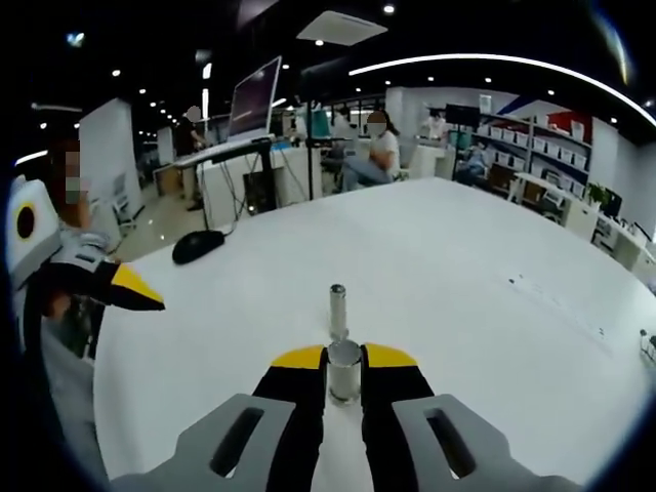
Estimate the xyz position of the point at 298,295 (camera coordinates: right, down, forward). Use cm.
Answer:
(-4.9, 5.6, 25.6)

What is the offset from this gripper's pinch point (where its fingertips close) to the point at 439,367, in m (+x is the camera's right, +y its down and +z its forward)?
(0.089, 0.048, 0.039)

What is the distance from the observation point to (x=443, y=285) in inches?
10.50

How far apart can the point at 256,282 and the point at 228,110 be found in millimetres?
5700

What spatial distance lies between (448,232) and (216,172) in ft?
6.31

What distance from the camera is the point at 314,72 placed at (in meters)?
1.38

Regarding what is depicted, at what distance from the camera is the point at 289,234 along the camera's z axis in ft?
1.31

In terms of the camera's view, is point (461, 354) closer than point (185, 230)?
Yes

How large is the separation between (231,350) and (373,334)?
14.6 cm

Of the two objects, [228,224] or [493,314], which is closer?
[493,314]

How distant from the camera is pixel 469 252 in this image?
0.34 m

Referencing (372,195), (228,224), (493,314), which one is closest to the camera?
(493,314)

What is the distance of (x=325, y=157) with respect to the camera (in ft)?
9.62

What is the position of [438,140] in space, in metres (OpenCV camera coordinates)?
(2.030, -2.233, 3.729)

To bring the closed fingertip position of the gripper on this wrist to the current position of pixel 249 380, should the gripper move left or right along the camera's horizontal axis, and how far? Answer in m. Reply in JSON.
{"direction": "left", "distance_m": 0.084}

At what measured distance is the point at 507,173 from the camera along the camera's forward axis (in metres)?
3.48

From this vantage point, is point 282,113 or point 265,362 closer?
point 265,362

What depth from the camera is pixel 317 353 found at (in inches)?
3.83

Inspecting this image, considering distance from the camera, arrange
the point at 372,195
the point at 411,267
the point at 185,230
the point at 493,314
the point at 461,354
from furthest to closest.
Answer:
the point at 185,230, the point at 372,195, the point at 411,267, the point at 493,314, the point at 461,354

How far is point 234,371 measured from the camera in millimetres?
161

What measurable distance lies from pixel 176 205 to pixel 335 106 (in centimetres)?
459.6

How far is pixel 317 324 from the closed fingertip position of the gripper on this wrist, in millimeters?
98

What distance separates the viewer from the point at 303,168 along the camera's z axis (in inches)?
76.80

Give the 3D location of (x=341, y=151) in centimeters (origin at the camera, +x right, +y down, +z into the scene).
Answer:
(3.6, -137.9, 282.5)

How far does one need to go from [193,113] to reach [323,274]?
18.596 ft

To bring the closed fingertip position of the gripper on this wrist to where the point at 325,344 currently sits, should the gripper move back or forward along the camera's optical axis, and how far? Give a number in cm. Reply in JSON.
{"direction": "forward", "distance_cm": 7.0}
